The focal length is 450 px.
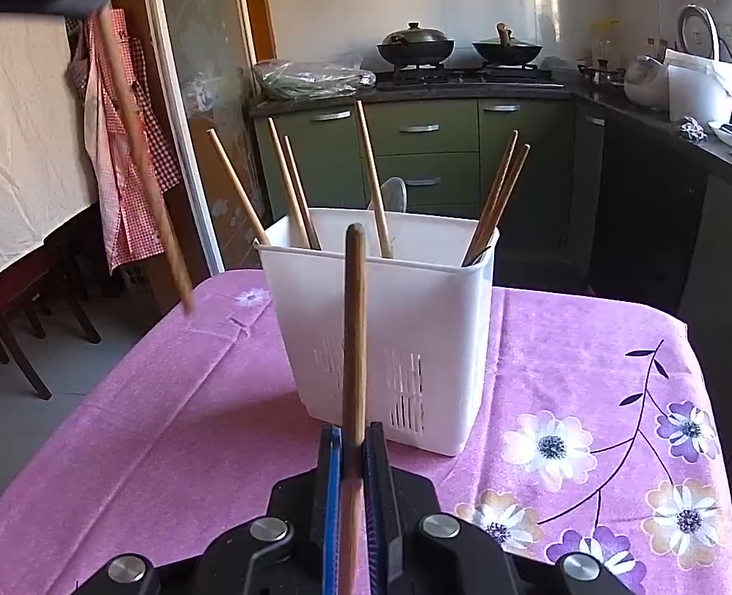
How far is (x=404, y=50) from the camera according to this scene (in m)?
1.66

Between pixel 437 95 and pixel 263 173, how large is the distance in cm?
77.2

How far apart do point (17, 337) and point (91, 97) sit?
1611 mm

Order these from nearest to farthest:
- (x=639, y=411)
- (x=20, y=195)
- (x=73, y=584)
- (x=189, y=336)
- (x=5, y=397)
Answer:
(x=73, y=584)
(x=639, y=411)
(x=189, y=336)
(x=20, y=195)
(x=5, y=397)

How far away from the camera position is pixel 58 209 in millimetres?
1024

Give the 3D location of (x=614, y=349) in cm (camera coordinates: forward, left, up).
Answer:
(39.0, -24.2, -4.6)

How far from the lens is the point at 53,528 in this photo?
0.875ft

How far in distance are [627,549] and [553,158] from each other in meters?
1.73

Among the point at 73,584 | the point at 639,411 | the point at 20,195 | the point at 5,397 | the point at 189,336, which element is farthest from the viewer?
the point at 5,397

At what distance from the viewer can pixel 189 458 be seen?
33.2 centimetres

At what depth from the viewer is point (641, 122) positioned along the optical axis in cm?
105.5

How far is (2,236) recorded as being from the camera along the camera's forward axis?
0.80 m

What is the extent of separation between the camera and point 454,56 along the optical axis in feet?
6.32

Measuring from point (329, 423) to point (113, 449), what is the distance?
0.20 meters

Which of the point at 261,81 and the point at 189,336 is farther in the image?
the point at 261,81

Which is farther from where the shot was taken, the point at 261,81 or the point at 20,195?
the point at 261,81

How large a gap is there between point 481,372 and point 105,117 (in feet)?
4.09

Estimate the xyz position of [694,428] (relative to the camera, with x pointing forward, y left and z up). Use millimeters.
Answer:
(289, -272, -100)

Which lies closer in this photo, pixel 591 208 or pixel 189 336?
pixel 189 336

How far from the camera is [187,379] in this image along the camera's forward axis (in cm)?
41.8

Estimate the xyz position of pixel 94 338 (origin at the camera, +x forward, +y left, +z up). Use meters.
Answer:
(1.797, 1.238, -0.167)

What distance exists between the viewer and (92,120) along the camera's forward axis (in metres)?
1.05

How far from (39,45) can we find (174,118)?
488 mm
